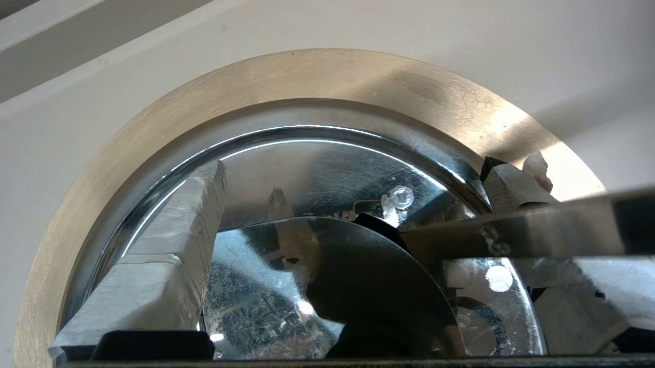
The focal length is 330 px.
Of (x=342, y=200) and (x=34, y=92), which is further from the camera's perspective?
(x=34, y=92)

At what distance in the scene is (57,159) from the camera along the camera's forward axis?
0.177 metres

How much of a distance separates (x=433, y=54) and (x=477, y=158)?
0.173 feet

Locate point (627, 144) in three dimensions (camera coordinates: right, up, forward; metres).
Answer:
(0.124, 0.017, 0.136)

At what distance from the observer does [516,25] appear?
14.6 centimetres

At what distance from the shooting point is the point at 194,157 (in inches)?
6.11

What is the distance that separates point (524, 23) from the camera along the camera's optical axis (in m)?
0.146

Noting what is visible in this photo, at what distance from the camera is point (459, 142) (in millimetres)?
140

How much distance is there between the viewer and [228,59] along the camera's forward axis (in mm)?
166

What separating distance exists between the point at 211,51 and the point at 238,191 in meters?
0.080

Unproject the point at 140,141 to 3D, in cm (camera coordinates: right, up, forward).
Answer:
(-9.1, 2.1, 15.7)

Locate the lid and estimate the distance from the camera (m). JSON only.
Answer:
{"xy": [317, 168], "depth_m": 0.135}

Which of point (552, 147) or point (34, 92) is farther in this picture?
point (34, 92)

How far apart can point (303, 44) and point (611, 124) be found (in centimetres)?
14.0

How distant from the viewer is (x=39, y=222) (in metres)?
0.176

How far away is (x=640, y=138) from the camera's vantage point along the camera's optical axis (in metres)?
0.136

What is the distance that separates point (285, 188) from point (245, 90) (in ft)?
0.175
